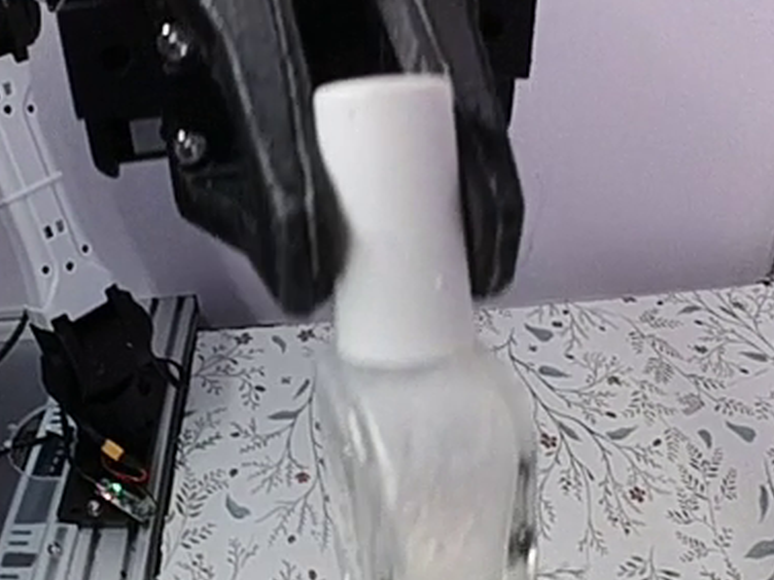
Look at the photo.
What's the white cylindrical cap at (388, 124)'s width?
Best guess: 1.2 centimetres.
Guess how far the white cylindrical cap at (388, 124) is from the lens.
Close to 7.2 centimetres.
